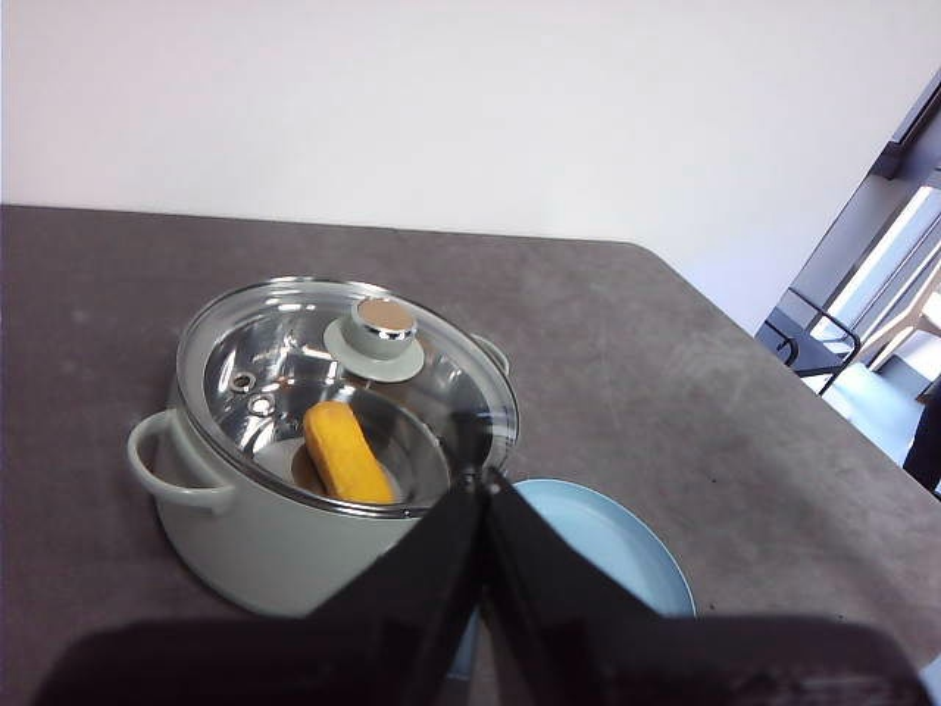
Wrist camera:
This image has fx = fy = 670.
The left/right gap between the gripper fingers and the corn located at [346, 453] measures 0.10 metres to the left.
In the gripper's forward direction, the gap from the tips to the corn located at [346, 453] measures 0.31 metres.
